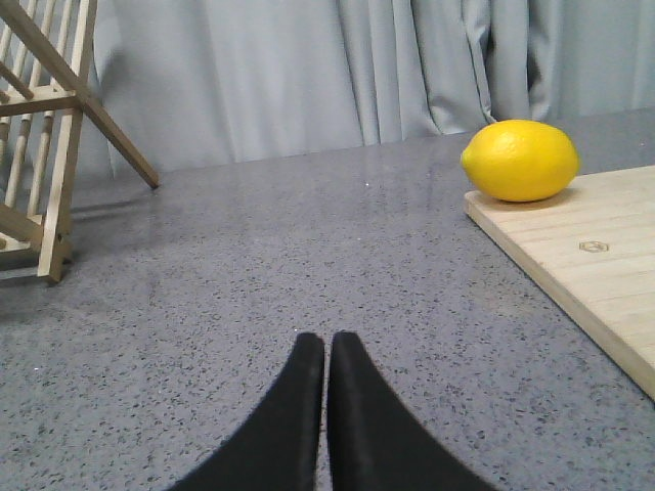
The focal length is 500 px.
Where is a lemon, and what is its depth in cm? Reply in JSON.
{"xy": [517, 159], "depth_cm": 37.1}
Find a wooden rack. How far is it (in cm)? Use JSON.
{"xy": [62, 101], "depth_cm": 48.0}
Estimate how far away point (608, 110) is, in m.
0.775
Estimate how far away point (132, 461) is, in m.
0.228
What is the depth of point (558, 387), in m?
0.237
